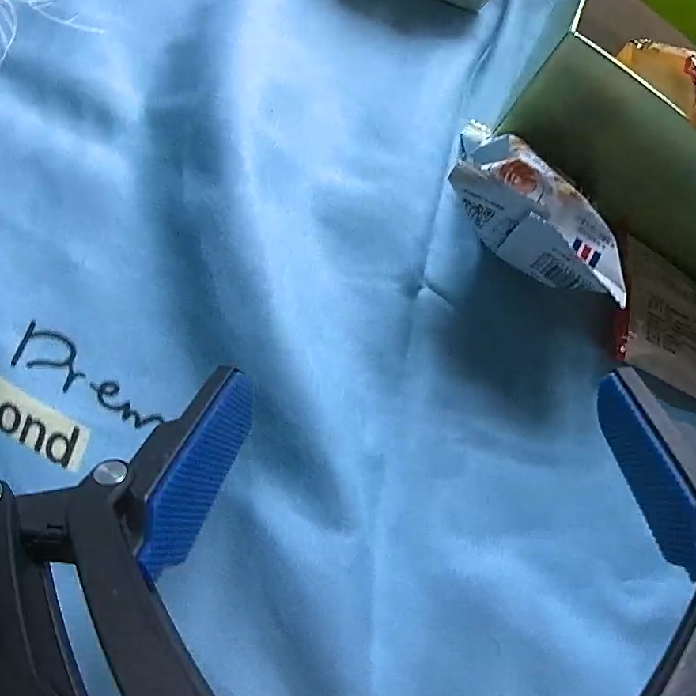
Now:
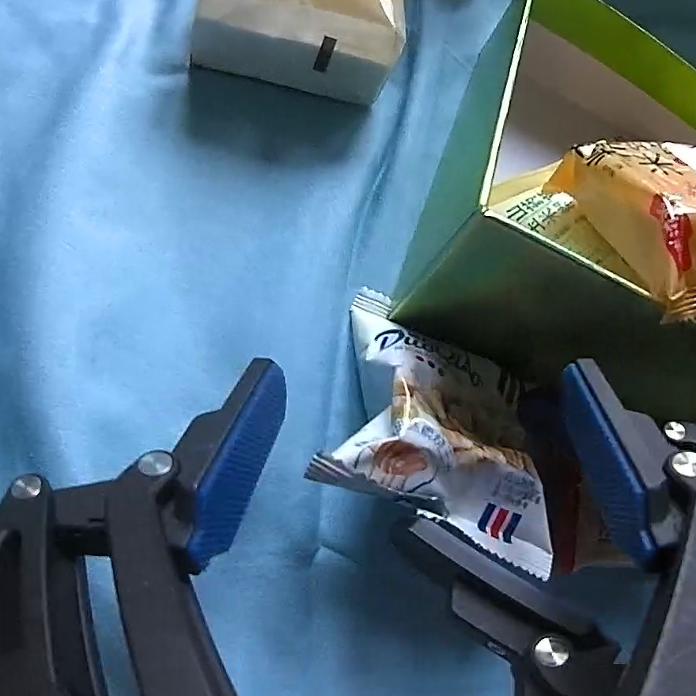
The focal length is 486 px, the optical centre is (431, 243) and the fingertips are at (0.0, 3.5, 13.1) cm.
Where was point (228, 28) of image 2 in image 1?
out of view
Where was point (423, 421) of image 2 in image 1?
[531, 159]
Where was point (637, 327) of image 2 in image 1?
[678, 156]
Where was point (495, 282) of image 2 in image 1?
[576, 96]
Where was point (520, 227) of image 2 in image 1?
[597, 49]
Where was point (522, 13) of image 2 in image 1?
out of view
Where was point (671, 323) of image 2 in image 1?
out of view
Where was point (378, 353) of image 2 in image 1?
[488, 142]
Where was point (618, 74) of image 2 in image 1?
[671, 24]
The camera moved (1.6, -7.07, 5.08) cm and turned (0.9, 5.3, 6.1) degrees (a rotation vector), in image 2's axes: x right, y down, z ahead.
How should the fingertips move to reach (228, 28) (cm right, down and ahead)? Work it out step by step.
In image 1: out of view, so can't triangulate
Depth ~ 17.1 cm
Right of the camera ~ -8.3 cm
Down from the camera ~ -8.7 cm
Offset = (right, down, depth) - fingertips = (-8.3, -8.7, 17.1) - (0.0, 3.5, 13.1) = (-8.3, -12.2, 4.0) cm
Between the fingers? no
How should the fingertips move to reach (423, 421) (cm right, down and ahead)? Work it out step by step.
In image 1: (531, 159)
Lens distortion: small
Corrected for the turn = (531, 159) rotated by (-0.9, -5.3, -6.1) degrees = (476, 160)
Disparity in y = 160 - 421 = -261 px
Pixels from centre = 160 - 243 = -83 px
Depth = (focal length * move down - pixels from centre * move ahead) / disparity = (486 * (-7.07) - (-83) * 5.08) / (-261) = (-3436.02 - (-421.64)) / (-261) = -3014.38 / (-261) = 11.5 cm
Right of the camera ~ -0.2 cm
Down from the camera ~ 4.5 cm
Offset = (right, down, depth) - fingertips = (-0.2, 4.5, 11.5) - (0.0, 3.5, 13.1) = (-0.2, 1.0, -1.6) cm
Between the fingers? yes
